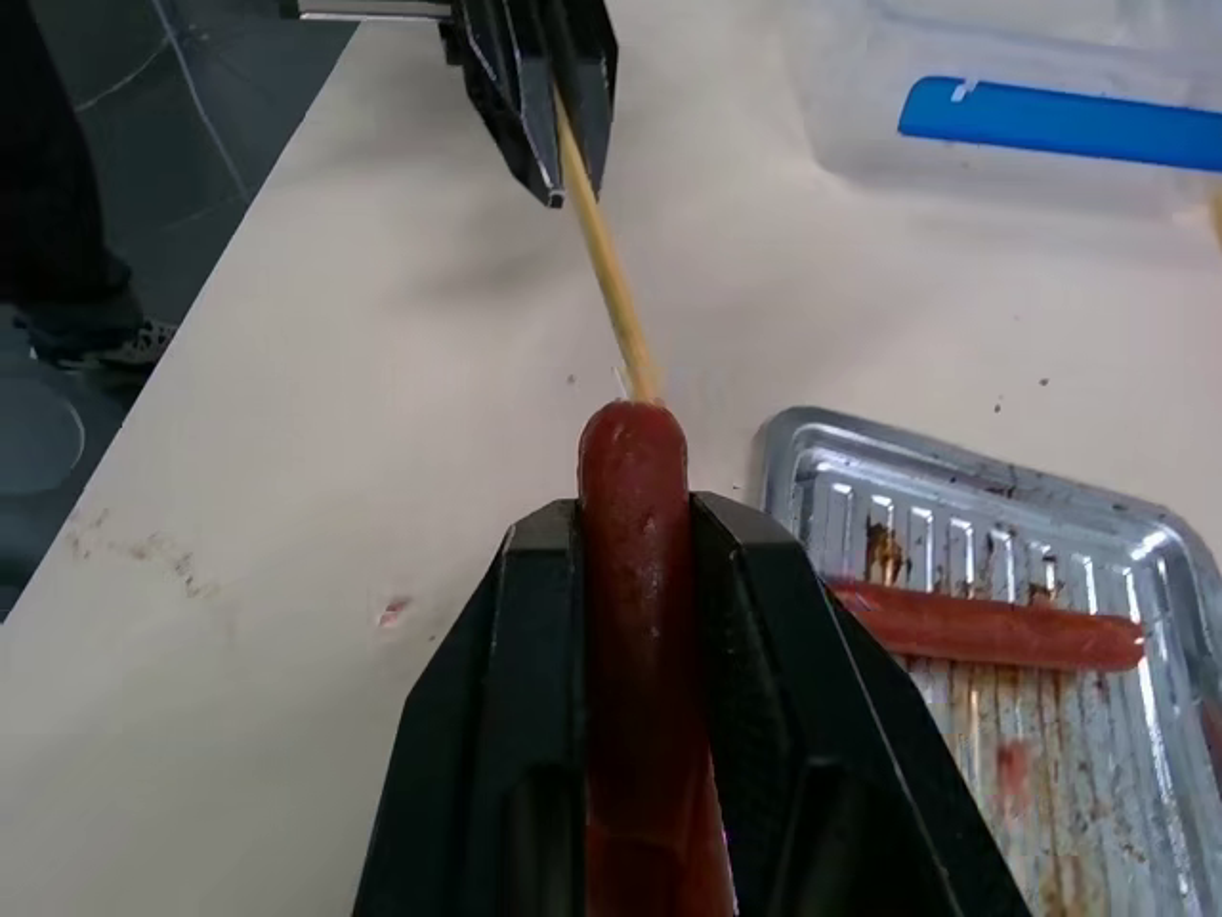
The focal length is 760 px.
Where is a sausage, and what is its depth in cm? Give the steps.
Location: (909, 621)
Edges: (978, 661), (986, 601)
Span in the image = √((986 - 978)² + (661 - 601)²) = 61 px
Actual span ≈ 1.6 cm
Depth = focal length · actual span / span in the image = 760 · 1.6 / 61 = 19.9 cm
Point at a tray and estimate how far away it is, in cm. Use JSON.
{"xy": [1089, 772], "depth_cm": 18.8}
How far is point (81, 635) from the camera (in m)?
0.176
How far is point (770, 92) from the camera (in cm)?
33.2
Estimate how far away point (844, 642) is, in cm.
6.7
